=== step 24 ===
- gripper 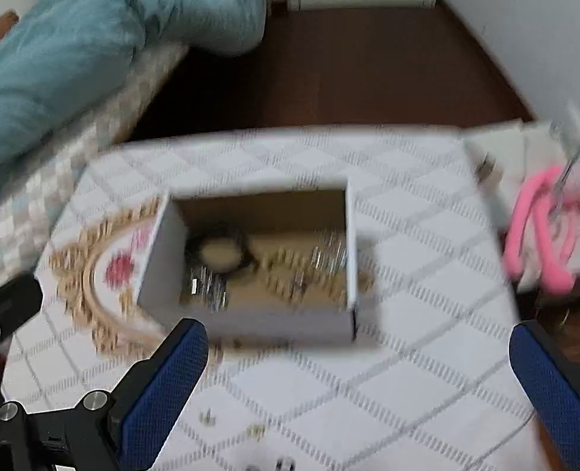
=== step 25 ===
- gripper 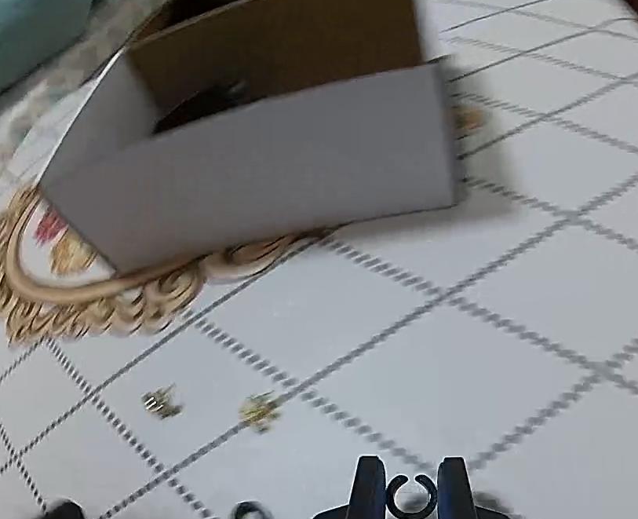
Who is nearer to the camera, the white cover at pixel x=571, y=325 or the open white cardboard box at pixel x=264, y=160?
The white cover is closer.
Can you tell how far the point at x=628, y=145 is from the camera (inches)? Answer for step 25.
Somewhere near 7.5 in.
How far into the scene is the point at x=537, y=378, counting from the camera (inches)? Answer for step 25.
5.7 in from the camera.
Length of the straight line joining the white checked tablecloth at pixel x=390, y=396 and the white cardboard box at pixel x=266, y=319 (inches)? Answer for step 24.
It's about 4.7 in.
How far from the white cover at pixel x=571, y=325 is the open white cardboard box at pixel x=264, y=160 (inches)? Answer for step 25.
5.0 in
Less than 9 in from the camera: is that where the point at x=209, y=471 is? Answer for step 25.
yep
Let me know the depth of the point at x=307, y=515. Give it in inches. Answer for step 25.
Close to 5.6 in.
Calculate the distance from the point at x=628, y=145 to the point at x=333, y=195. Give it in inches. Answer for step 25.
My estimate is 5.5 in.
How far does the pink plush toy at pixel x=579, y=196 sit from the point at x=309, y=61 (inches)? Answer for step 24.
Approximately 50.5 in.
